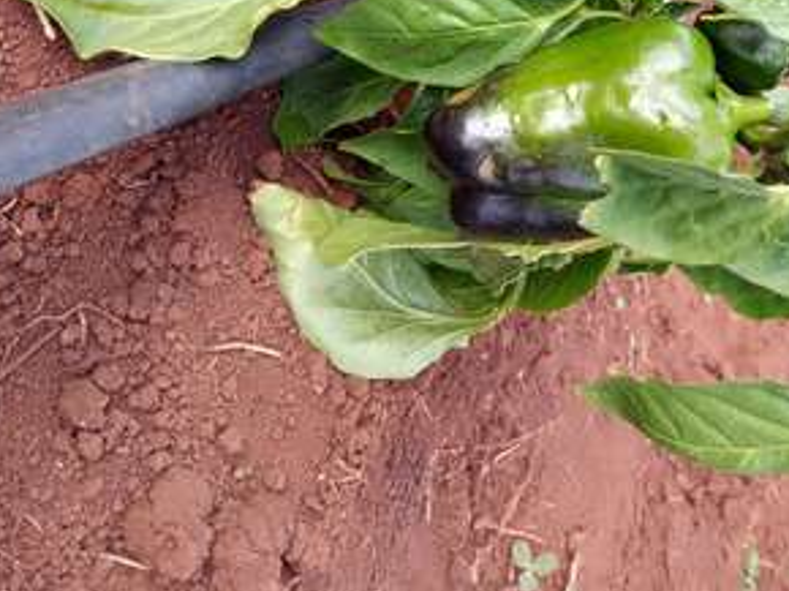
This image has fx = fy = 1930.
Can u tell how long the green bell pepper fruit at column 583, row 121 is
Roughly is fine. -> 83mm.
